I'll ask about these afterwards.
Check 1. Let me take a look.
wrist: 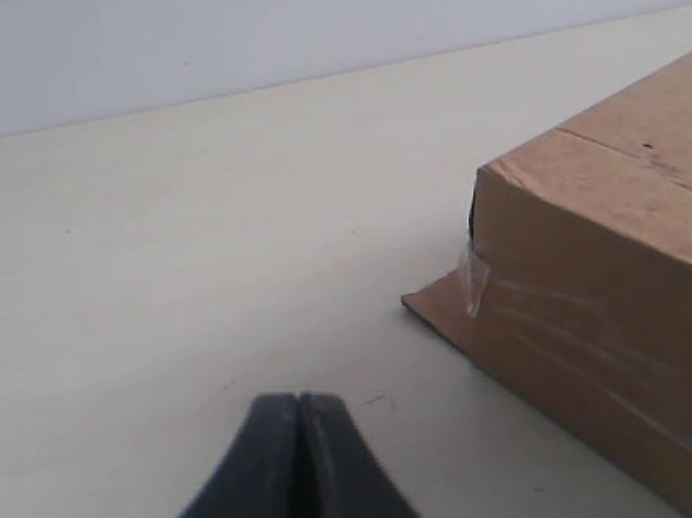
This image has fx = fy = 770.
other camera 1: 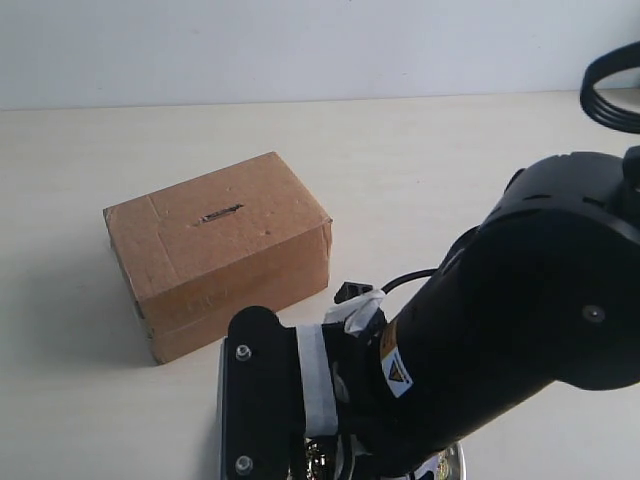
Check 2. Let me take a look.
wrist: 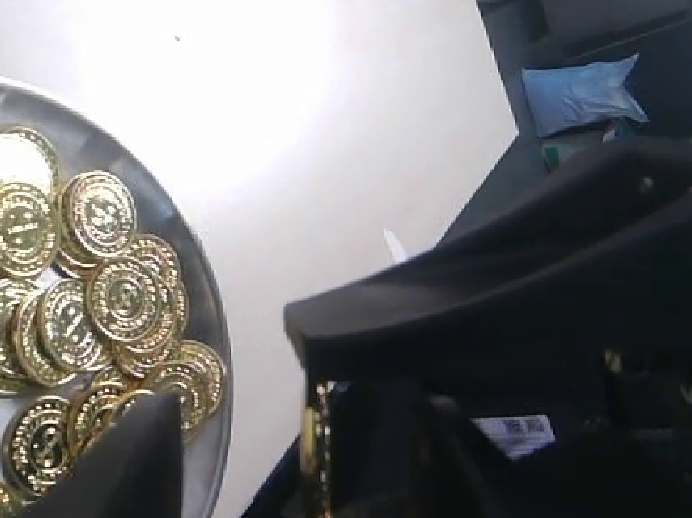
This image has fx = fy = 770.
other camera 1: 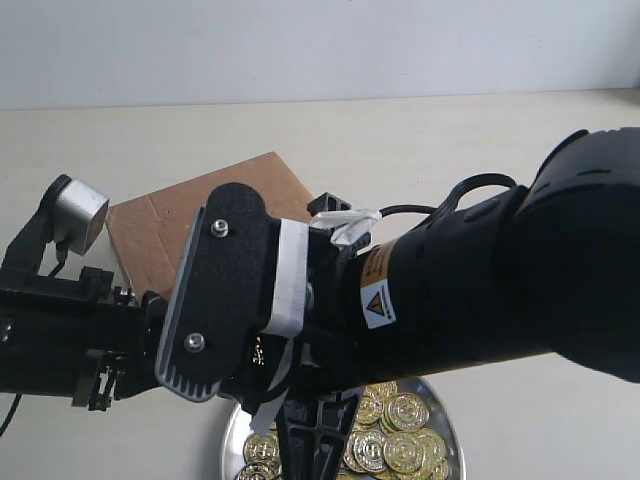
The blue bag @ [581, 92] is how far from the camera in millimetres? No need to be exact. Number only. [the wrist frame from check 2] 3670
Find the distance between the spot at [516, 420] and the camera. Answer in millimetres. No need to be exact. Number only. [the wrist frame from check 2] 470
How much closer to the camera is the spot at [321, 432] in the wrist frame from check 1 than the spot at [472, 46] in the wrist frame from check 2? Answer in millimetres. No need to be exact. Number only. 682
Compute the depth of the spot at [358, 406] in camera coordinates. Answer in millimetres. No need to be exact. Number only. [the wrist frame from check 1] 354
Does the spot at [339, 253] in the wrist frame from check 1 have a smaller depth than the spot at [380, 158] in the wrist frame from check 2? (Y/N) Y
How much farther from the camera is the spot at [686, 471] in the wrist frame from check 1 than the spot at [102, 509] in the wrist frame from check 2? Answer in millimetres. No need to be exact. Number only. 207
